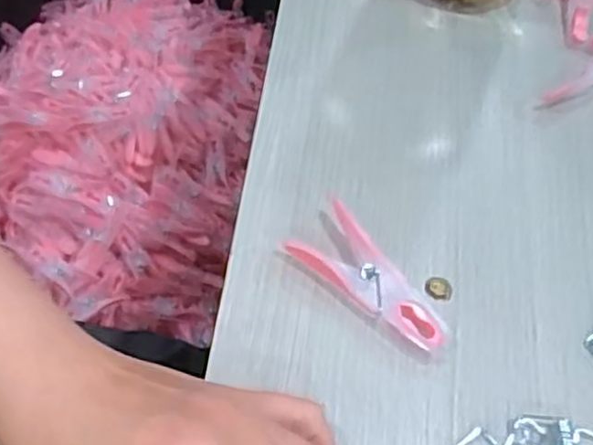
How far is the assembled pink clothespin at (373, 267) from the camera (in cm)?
31.7
